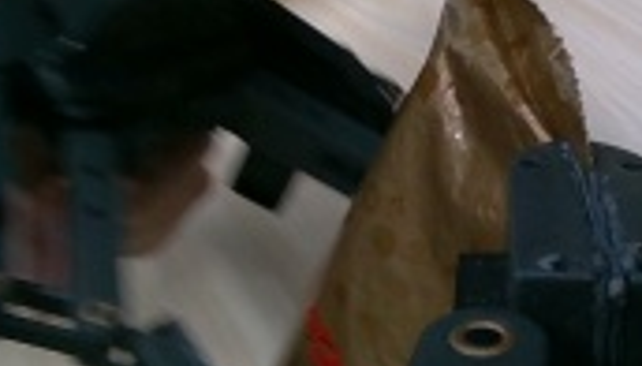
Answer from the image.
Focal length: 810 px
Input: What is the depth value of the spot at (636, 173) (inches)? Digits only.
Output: 3.8
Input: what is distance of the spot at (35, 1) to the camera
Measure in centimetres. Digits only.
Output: 19.9
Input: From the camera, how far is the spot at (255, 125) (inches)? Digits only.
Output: 8.7
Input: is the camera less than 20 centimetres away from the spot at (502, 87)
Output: yes
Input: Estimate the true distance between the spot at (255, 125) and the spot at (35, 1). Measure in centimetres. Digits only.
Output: 5.8
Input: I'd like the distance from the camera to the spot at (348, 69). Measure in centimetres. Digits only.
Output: 23.0
